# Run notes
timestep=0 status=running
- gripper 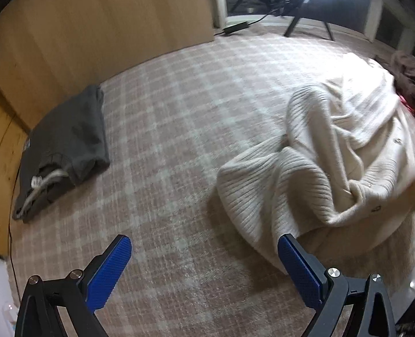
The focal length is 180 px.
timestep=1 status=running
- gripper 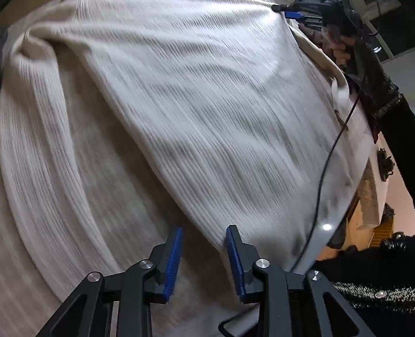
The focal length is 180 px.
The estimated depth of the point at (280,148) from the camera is 19.1 centimeters.
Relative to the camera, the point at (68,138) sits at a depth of 10.6 centimeters.
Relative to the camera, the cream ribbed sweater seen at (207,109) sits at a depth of 15.5 centimeters.
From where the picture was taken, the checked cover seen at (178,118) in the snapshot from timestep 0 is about 23.5 centimeters away.
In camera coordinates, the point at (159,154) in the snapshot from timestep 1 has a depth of 12.5 centimeters.
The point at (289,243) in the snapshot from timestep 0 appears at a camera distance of 8.8 centimeters.
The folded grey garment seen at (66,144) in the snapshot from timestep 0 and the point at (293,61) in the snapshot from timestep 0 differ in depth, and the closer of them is the folded grey garment seen at (66,144) in the snapshot from timestep 0.
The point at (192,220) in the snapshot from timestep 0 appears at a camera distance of 17.0 centimeters.
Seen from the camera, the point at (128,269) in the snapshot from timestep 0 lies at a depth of 15.3 centimeters.
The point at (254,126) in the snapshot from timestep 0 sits 21.3 centimeters from the camera.
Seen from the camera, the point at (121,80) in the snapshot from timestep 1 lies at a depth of 12.4 centimeters.
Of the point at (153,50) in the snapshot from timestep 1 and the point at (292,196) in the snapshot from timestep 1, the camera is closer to the point at (153,50) in the snapshot from timestep 1.
